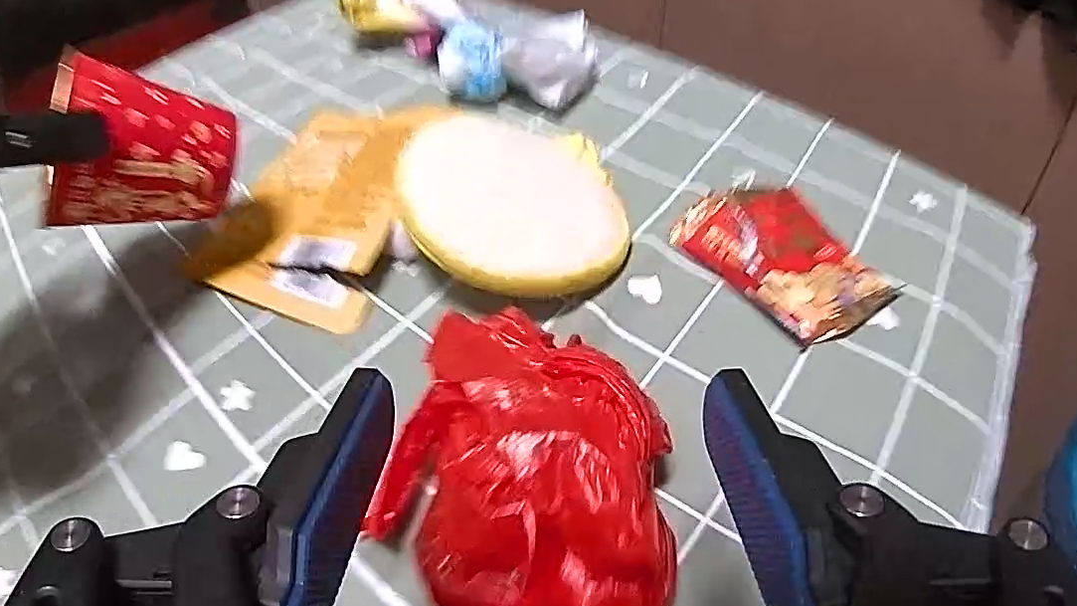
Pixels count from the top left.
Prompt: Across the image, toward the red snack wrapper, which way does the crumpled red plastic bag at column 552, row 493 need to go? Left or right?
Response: right

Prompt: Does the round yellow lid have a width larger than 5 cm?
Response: yes

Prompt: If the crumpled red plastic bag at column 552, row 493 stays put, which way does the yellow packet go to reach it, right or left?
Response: right

